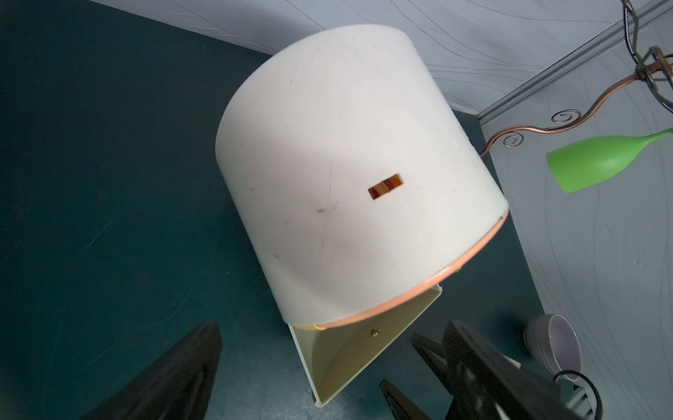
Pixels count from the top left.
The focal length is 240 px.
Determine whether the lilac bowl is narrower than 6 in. yes
